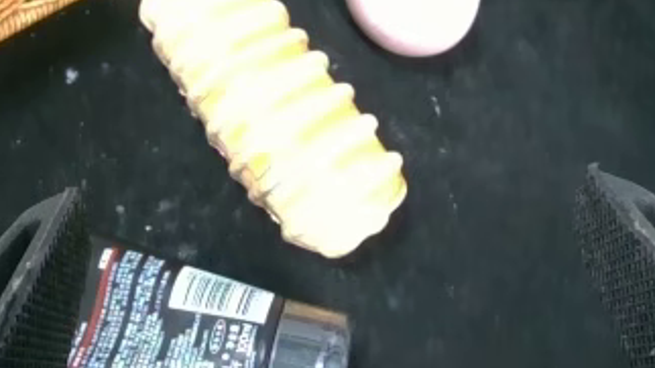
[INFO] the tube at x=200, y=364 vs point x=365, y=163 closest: tube at x=200, y=364
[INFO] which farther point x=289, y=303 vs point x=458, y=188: point x=458, y=188
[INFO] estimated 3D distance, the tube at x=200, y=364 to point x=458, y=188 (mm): 162
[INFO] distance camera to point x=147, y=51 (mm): 301
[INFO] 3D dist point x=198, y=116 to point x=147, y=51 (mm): 44
